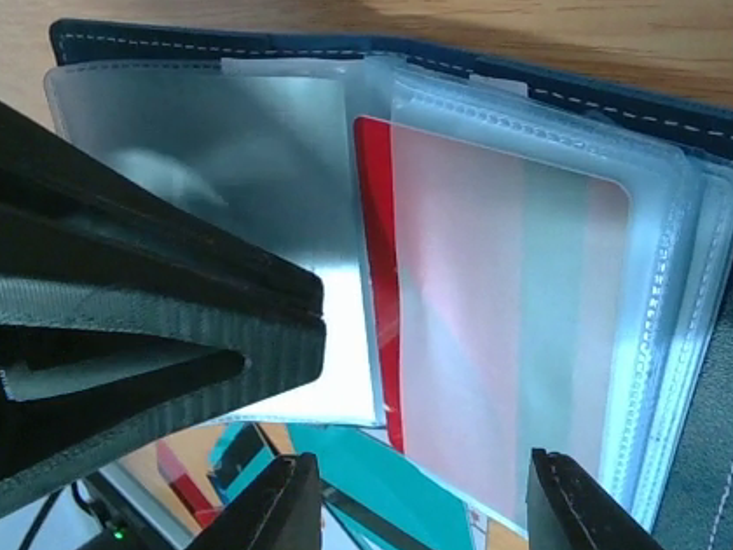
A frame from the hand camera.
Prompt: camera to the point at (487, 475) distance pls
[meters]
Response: 0.148 m

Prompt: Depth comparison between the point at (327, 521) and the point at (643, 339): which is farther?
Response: the point at (327, 521)

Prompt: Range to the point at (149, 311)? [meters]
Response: 0.115 m

